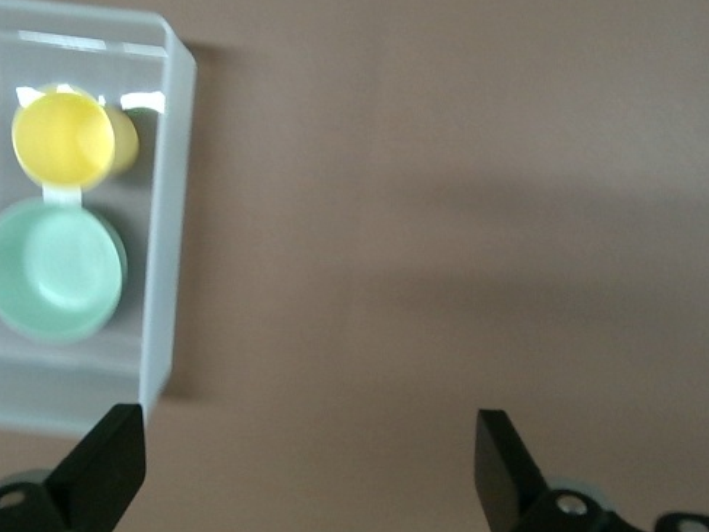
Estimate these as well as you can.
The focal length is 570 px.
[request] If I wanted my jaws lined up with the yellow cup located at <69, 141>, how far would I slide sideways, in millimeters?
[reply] 226 mm left
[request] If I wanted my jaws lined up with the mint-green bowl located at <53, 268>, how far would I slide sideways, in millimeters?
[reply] 260 mm left
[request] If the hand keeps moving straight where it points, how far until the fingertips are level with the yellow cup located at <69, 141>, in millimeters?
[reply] ~320 mm
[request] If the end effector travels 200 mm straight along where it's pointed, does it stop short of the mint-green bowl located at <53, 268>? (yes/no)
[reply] yes
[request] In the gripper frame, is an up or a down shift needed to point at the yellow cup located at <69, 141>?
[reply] up
